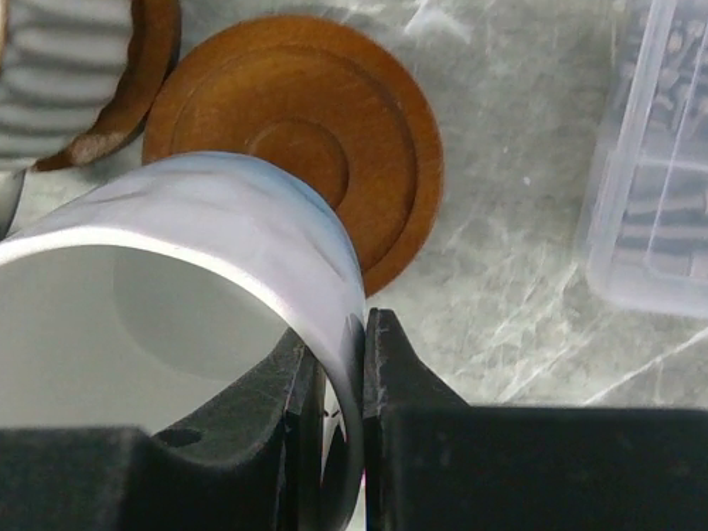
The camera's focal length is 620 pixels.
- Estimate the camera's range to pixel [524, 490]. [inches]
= 1.3
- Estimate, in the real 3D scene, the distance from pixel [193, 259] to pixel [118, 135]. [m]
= 0.139
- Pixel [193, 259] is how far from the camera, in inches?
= 4.1
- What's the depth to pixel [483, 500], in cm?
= 3.2
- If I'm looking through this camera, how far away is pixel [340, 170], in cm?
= 22.7
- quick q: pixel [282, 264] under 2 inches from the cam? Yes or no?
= No
